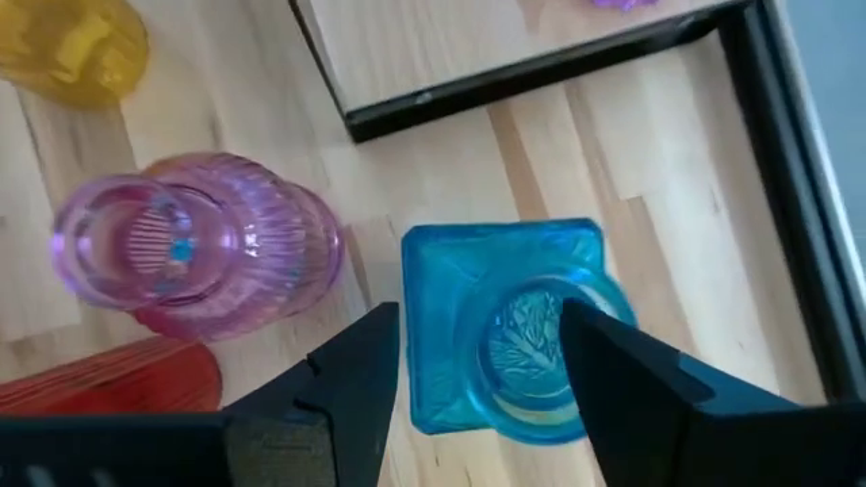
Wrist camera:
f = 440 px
**Question:** If I crop a thin strip at a time from the right side, which of the yellow vase at [73, 41] or the square cyan vase at [491, 275] stays in the picture longer?
a) the square cyan vase
b) the yellow vase
**Answer:** b)

**Question:** Counting items across the picture from one side, which side, right or left, should you count from for the square cyan vase at [491, 275] to be counted after the pink ribbed vase at [196, 244]?
a) left
b) right
**Answer:** a)

**Question:** If a ripple spread out evenly in all directions from the camera, which object would it pass second, the pink ribbed vase at [196, 244] or the yellow vase at [73, 41]?
a) the yellow vase
b) the pink ribbed vase
**Answer:** a)

**Question:** If the gripper always grabs whichever remaining object is closest to the camera, would it grab the yellow vase at [73, 41] later than the pink ribbed vase at [196, 244]?
a) no
b) yes
**Answer:** b)

**Question:** Using the usual image convention with the origin at the top-left corner, which has a greater row index: the square cyan vase at [491, 275] or the yellow vase at [73, 41]?
a) the square cyan vase
b) the yellow vase
**Answer:** a)

